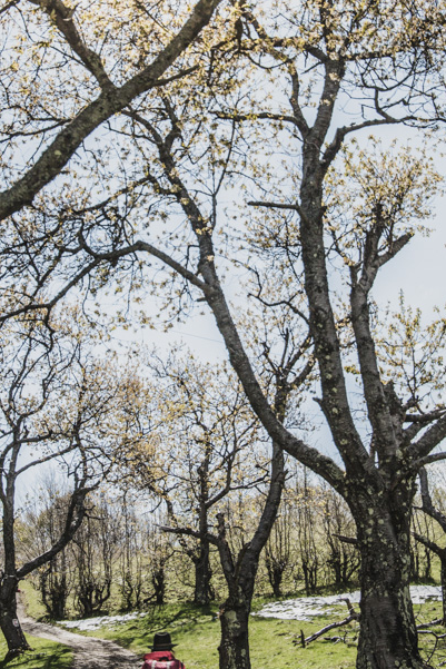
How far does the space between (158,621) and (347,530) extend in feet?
47.4

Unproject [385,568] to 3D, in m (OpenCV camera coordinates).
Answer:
(2.64, 3.82, 12.34)

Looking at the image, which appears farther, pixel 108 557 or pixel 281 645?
pixel 108 557

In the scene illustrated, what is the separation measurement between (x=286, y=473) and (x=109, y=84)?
516 inches

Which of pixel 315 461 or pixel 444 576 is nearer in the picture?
pixel 315 461

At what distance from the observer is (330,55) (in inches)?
528

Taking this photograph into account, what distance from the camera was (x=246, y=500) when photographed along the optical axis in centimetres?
4716

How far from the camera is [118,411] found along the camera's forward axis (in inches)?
1371

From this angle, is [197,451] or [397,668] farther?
[197,451]

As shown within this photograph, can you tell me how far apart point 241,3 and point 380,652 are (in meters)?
11.1

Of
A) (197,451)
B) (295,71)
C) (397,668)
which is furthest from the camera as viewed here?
(197,451)

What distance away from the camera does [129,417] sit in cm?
3426

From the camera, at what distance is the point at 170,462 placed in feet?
125

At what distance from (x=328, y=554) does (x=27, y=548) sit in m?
34.8

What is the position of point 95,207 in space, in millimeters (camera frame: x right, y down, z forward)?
(-2360, -2342, 12973)

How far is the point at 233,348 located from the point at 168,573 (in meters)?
47.8

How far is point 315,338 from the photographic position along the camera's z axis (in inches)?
538

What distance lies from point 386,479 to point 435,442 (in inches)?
41.7

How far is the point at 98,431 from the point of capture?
1218 inches

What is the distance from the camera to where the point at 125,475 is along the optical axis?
32904 mm

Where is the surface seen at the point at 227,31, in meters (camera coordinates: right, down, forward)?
(0.07, -5.02, 11.66)

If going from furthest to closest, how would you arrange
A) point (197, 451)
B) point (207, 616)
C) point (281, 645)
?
point (197, 451) → point (207, 616) → point (281, 645)

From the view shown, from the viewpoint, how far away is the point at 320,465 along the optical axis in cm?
1301
